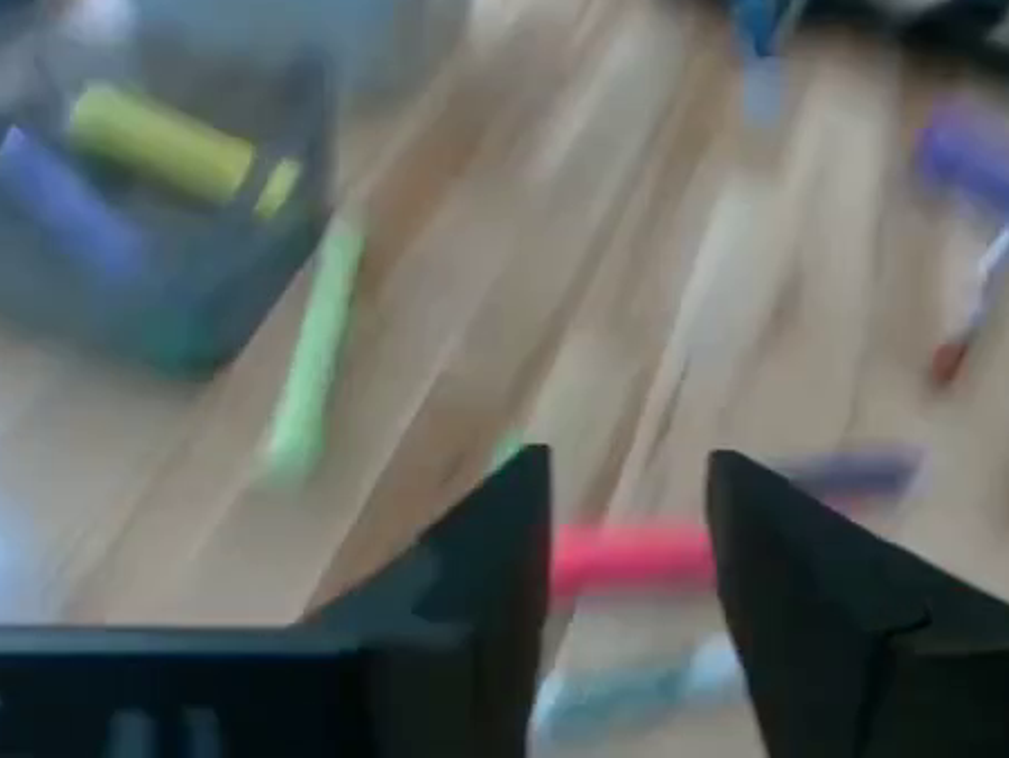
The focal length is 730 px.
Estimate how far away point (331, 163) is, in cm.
37.6
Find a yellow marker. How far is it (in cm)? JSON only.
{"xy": [126, 127], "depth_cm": 34.0}
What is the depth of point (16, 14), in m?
0.399
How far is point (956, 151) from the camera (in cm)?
45.5
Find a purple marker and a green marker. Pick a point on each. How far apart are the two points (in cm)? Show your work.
Purple marker: at (50, 192), depth ~ 30.9 cm
Green marker: at (295, 428), depth ~ 27.3 cm
Offset across the image ~ 15.5 cm
Depth offset = 30.9 - 27.3 = 3.6 cm
Straight-line distance = sqrt(offset across the image**2 + depth offset**2) = sqrt(15.5**2 + 3.6**2) = 15.9 cm
